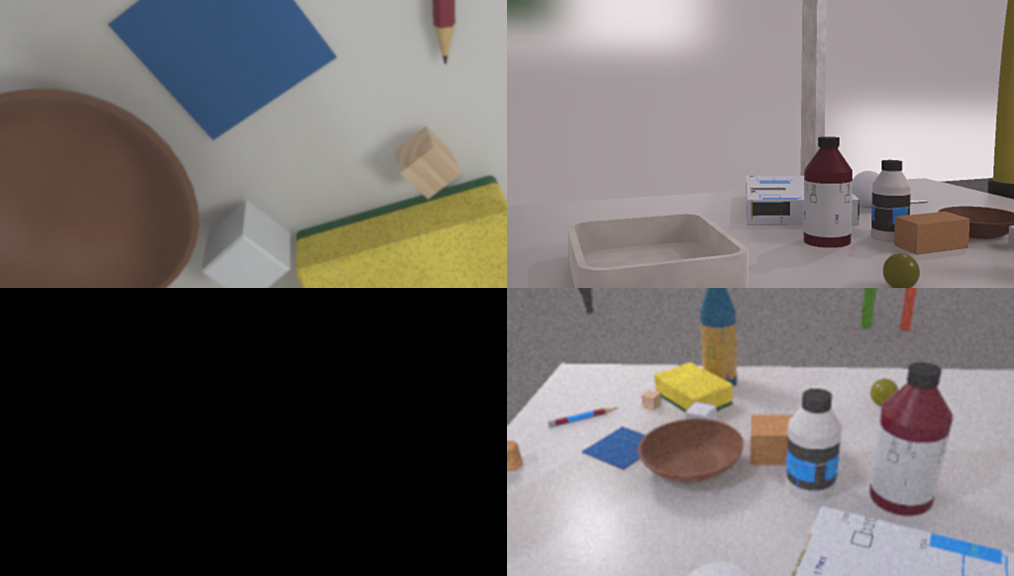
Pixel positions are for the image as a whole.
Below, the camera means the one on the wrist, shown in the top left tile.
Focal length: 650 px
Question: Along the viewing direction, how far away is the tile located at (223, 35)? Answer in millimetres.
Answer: 277 mm

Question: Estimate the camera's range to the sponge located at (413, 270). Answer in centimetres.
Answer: 29.6 cm

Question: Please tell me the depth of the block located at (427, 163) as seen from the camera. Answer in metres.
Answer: 0.282 m

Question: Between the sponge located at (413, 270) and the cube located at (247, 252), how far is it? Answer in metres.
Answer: 0.076 m

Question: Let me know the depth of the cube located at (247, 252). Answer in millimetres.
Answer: 299 mm

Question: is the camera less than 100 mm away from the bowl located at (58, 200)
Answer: no

